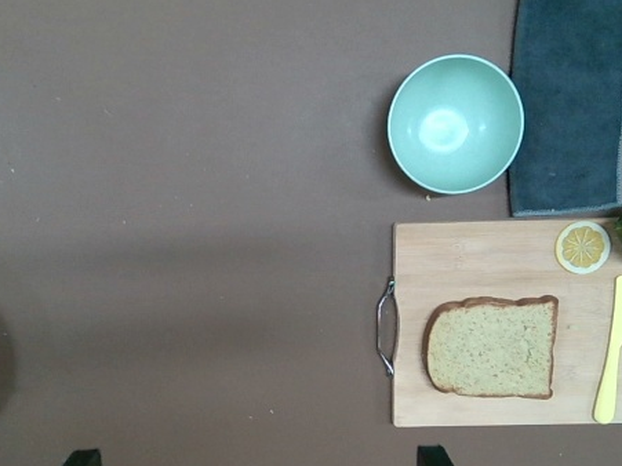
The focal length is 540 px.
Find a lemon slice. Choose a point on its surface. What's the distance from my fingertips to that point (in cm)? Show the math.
Where the fingertips would meet: pixel (261, 455), depth: about 16.4 cm
Lemon slice: pixel (584, 241), depth: about 57.6 cm
Forward = object depth - fingertip depth = 57.6 - 16.4 = 41.2 cm
Right of the fingertips: about 32.3 cm
Down from the fingertips: about -8.1 cm
Total distance = sqrt(forward^2 + right^2 + down^2) = sqrt(41.2^2 + 32.3^2 + (-8.1)^2) = 53.0 cm
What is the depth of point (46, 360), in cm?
62.4
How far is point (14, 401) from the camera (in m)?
0.634
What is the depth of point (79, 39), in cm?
56.3
